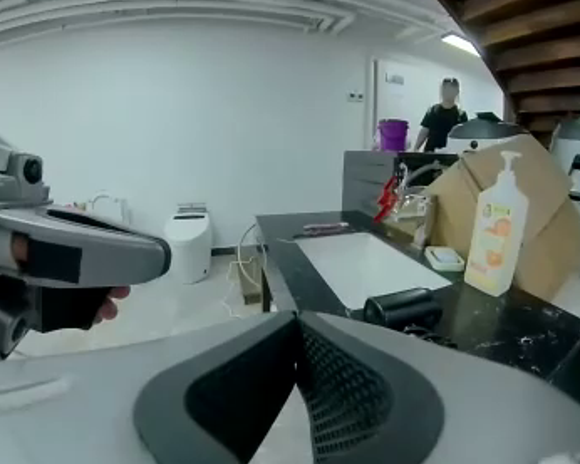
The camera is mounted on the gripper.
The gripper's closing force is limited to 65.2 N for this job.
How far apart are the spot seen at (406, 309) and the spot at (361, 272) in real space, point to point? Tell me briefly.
Around 37 cm, point to point.
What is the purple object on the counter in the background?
A bucket
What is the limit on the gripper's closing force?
The gripper's closing force is limited to 65.2 N.
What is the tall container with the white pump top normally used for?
Dispensing liquid, such as soap
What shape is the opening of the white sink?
Rectangular
